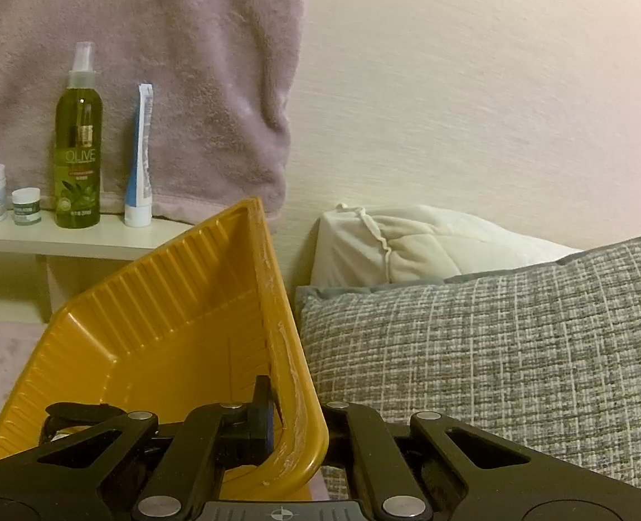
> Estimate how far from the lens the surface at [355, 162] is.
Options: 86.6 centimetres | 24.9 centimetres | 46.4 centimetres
46.4 centimetres
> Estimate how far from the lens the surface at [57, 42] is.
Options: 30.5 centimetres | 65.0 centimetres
30.5 centimetres
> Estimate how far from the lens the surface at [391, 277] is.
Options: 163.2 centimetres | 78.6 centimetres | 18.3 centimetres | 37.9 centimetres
37.9 centimetres
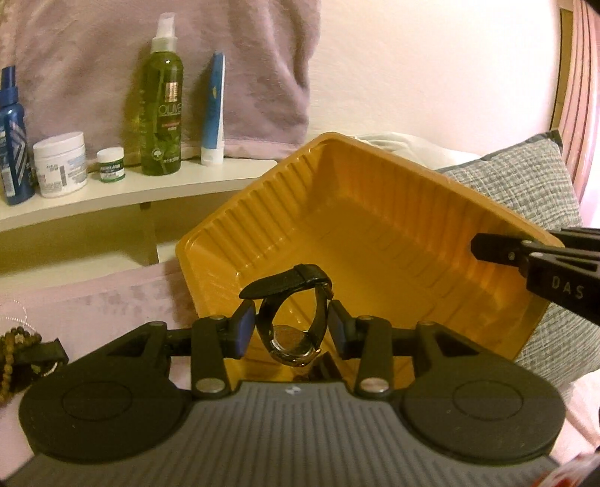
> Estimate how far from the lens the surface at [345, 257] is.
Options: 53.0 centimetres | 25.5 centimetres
25.5 centimetres
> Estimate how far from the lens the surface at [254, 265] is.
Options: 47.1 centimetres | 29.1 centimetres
29.1 centimetres
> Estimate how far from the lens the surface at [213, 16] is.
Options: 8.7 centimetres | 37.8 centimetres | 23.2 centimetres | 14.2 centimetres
23.2 centimetres
